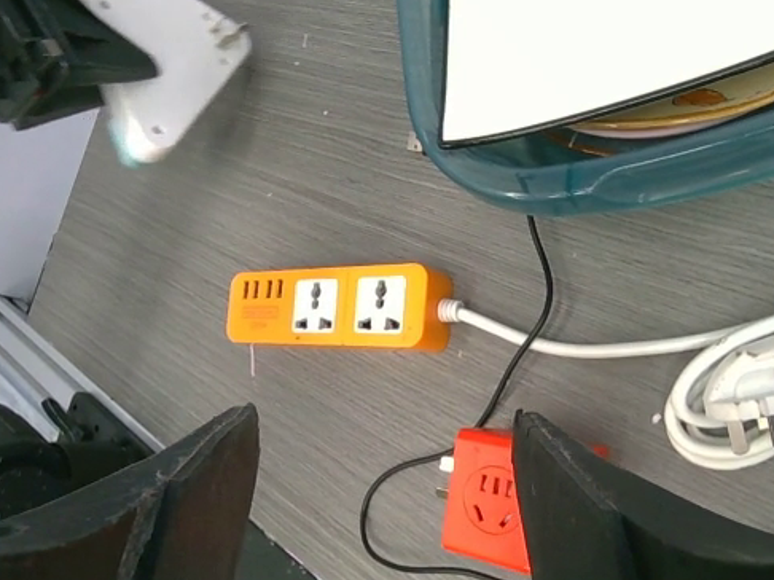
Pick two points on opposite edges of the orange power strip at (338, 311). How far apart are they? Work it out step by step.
True span ≈ 4.9 cm
Opposite edges: (337, 345), (341, 266)
Span in pixels = sqrt((341 - 337)^2 + (345 - 266)^2) = 79 px
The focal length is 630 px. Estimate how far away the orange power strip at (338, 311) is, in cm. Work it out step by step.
Depth = focal length * true span / span in pixels = 630 * 4.9 / 79 = 39.1 cm
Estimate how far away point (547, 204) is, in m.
0.267
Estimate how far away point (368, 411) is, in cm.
40.0
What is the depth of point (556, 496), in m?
0.109
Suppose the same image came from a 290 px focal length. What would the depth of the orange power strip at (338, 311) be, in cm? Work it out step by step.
Depth = focal length * true span / span in pixels = 290 * 4.9 / 79 = 18.0 cm
